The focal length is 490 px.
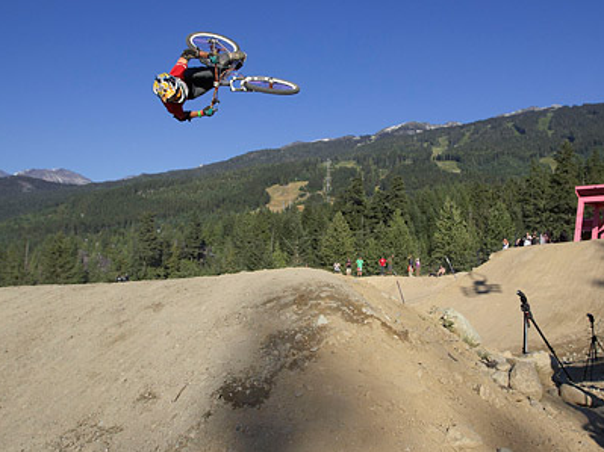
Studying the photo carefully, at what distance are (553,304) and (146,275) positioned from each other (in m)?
64.5

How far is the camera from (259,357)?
7.41 metres

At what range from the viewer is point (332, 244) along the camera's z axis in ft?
201

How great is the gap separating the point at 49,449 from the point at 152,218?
74.2 m

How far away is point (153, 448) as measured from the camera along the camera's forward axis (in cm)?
653

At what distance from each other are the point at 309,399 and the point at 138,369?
3560mm

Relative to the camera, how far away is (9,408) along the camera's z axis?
29.0 ft

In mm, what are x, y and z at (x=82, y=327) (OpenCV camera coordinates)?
(-4693, 2171, 11236)

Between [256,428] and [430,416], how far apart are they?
2.09m

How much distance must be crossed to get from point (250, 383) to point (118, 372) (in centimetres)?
293

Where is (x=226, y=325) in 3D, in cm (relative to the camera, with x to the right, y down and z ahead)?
(-128, 171, 874)

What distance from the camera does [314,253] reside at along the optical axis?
68555 millimetres

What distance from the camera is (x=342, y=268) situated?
6079cm

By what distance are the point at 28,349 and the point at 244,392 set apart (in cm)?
645

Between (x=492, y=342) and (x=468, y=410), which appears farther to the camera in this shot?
(x=492, y=342)

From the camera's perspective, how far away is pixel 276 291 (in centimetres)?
952

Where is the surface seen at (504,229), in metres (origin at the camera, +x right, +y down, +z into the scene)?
(28.53, 0.44, 67.13)

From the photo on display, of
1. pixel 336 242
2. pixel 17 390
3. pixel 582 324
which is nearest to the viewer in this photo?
pixel 17 390

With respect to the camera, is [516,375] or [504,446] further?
[516,375]

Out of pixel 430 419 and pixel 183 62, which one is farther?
pixel 183 62

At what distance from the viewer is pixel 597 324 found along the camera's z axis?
19704 mm

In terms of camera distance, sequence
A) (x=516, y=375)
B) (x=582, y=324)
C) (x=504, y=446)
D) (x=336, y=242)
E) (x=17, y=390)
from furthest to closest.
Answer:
1. (x=336, y=242)
2. (x=582, y=324)
3. (x=17, y=390)
4. (x=516, y=375)
5. (x=504, y=446)

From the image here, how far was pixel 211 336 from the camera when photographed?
8579mm
